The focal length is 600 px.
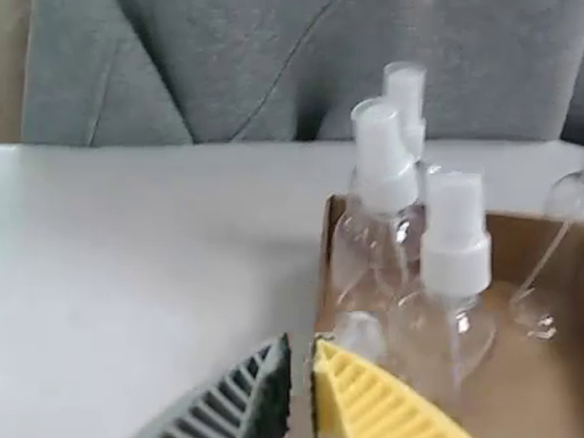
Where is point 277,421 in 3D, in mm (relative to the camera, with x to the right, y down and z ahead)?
(-3, 37, 110)

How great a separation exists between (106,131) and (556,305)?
1.107ft

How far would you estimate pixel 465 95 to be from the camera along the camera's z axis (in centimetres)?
46.8

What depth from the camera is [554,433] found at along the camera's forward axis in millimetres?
273

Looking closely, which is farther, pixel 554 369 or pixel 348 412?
pixel 554 369

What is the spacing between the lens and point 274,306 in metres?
0.343

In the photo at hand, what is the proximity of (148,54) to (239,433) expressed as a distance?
0.382 metres

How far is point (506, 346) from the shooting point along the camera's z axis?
31.4cm

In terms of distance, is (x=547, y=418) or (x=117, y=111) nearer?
(x=547, y=418)

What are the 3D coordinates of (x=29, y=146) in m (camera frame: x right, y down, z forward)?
(-0.199, -0.055, 0.475)

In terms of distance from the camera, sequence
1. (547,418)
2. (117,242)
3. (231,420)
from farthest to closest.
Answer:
(117,242), (547,418), (231,420)

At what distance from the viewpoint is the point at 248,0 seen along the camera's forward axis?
41.6 centimetres

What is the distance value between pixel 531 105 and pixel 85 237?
0.349 metres

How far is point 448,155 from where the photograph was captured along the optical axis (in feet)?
1.547

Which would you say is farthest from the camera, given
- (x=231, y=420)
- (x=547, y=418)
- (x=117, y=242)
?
(x=117, y=242)

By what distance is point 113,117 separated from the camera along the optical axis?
452mm

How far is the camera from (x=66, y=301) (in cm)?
34.6

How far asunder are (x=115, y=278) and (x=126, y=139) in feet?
0.484

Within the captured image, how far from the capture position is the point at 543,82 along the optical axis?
45.8 centimetres

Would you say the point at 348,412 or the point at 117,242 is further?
the point at 117,242

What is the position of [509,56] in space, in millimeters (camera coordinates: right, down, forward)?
(166, -124, 448)

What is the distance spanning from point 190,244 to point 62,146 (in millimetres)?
154

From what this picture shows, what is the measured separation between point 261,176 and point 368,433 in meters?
0.359
